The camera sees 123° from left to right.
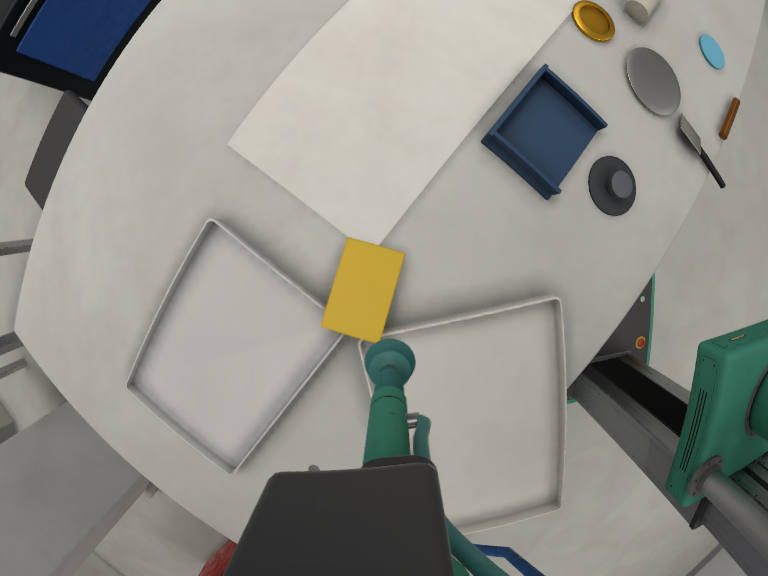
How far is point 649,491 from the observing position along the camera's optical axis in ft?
4.929

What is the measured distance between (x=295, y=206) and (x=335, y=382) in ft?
0.950

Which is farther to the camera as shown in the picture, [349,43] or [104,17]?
[104,17]

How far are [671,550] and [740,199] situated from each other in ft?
8.641

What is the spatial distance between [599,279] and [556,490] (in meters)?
0.438

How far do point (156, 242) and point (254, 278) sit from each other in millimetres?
207

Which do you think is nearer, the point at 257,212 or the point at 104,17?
the point at 257,212

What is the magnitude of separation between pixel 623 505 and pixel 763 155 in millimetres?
2257

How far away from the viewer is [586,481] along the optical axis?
1.480 m

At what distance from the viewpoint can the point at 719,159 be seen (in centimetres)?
117.1

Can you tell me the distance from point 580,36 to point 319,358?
0.725m

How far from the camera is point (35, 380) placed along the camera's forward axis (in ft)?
4.954

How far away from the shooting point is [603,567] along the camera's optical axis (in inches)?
64.19

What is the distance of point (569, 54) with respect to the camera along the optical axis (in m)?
0.465

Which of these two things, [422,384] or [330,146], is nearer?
[330,146]

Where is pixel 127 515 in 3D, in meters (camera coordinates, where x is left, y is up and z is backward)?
(1.763, -1.564, -1.658)

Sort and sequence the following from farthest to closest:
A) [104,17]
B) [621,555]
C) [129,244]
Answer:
1. [621,555]
2. [104,17]
3. [129,244]

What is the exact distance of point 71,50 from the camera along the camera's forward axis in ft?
2.764

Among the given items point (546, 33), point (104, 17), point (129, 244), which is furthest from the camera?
point (104, 17)

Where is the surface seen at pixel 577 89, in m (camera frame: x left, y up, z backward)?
(-0.325, 0.334, -0.476)

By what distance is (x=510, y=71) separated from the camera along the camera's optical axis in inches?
18.66

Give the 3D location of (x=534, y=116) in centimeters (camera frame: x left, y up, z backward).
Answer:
(-23.5, 26.8, -48.2)

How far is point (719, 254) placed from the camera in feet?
4.119
